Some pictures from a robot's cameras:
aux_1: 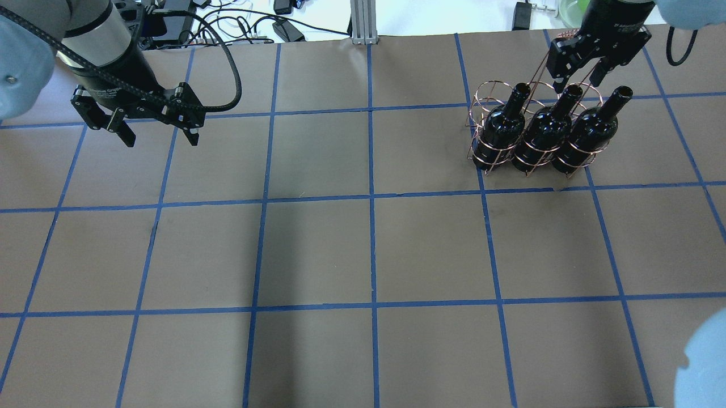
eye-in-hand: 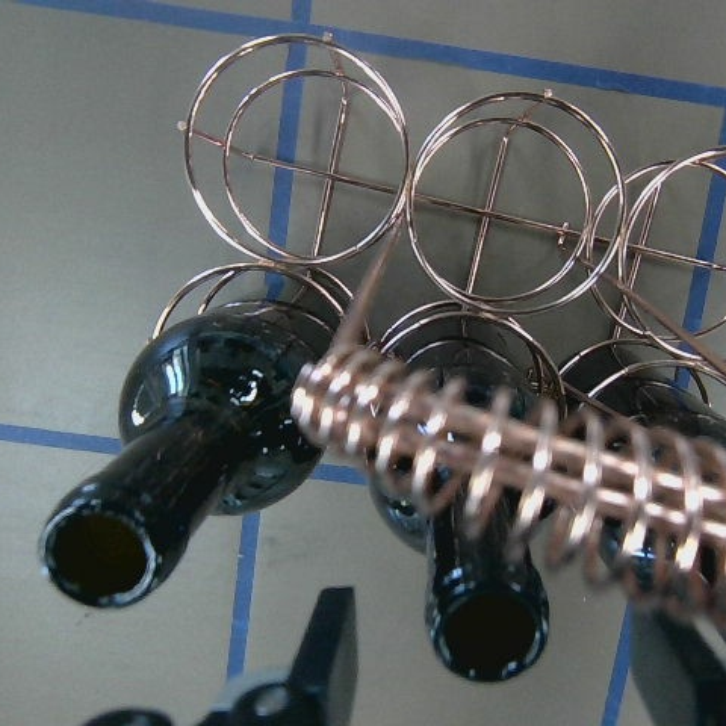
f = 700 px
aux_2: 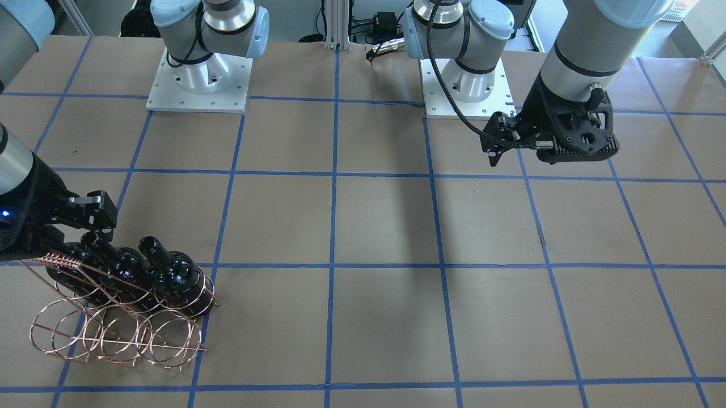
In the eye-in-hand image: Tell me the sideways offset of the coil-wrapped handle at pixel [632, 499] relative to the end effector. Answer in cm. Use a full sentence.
The left/right displacement of the coil-wrapped handle at pixel [632, 499] relative to the tool tip is 1.2 cm to the right.
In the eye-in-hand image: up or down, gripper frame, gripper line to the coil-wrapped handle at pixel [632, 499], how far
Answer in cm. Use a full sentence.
On the wrist cam picture, the coil-wrapped handle at pixel [632, 499] is away from where the fingers aim, vertically, by 4.9 cm up.
